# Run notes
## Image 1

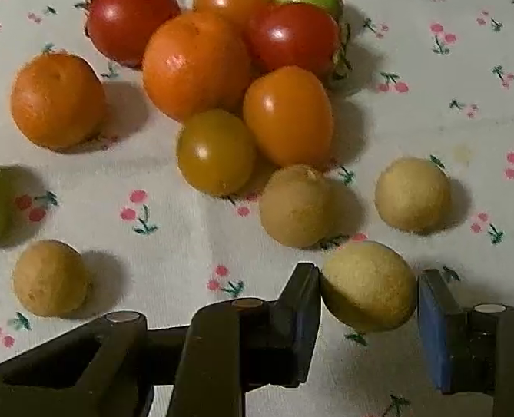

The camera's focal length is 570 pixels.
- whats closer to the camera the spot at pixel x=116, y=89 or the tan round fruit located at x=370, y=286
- The tan round fruit located at x=370, y=286
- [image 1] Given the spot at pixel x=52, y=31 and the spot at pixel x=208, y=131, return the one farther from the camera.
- The spot at pixel x=52, y=31
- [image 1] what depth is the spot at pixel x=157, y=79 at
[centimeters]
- Approx. 20.8 cm
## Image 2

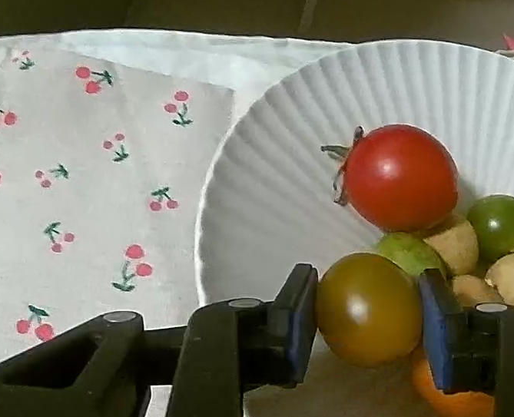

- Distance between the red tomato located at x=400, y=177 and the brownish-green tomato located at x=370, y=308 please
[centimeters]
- Approx. 6.1 cm
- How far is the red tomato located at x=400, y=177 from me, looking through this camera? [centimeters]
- Approx. 18.3 cm
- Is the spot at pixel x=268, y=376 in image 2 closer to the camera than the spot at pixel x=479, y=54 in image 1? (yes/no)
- Yes
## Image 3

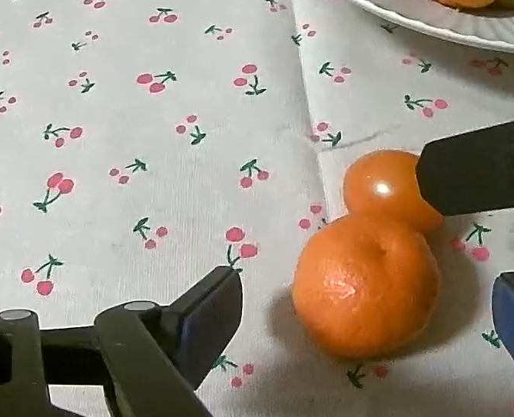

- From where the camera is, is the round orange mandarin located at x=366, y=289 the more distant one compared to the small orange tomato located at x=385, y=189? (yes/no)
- No
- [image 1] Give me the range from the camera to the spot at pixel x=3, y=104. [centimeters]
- Approx. 23.2 cm
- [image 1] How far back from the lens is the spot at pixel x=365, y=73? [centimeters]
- Approx. 24.3 cm
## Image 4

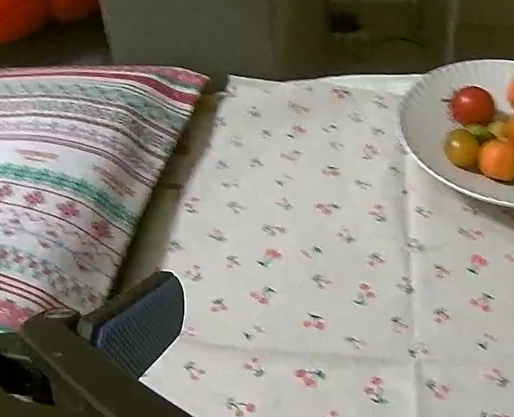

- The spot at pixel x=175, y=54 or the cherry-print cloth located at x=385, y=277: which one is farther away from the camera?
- The spot at pixel x=175, y=54
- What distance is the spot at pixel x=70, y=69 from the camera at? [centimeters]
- Approx. 56.8 cm
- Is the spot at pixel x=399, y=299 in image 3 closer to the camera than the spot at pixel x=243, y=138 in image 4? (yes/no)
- Yes
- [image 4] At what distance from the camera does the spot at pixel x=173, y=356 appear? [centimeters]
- Approx. 37.0 cm
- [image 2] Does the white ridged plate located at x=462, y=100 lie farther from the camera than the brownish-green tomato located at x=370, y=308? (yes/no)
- Yes
